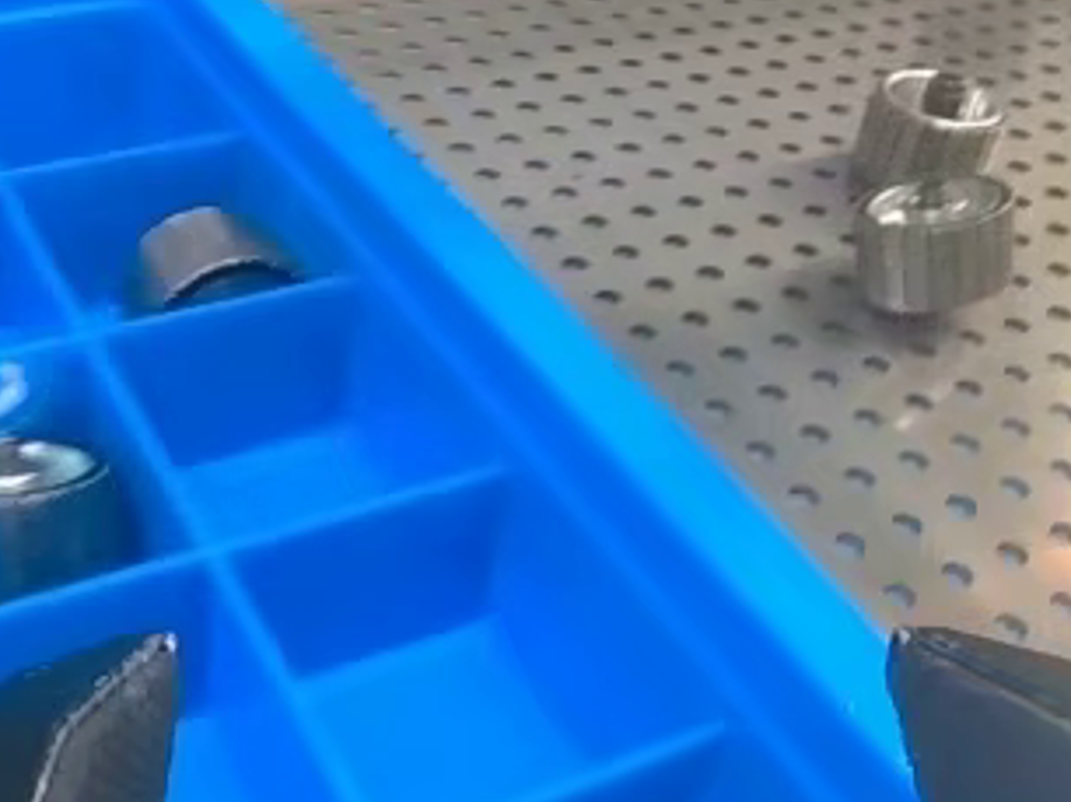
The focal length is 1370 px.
The span of the metal roller seen at (929, 236) from edge to edge is 35 mm.
The distance from the camera to the metal roller seen at (929, 236) is 316 mm.
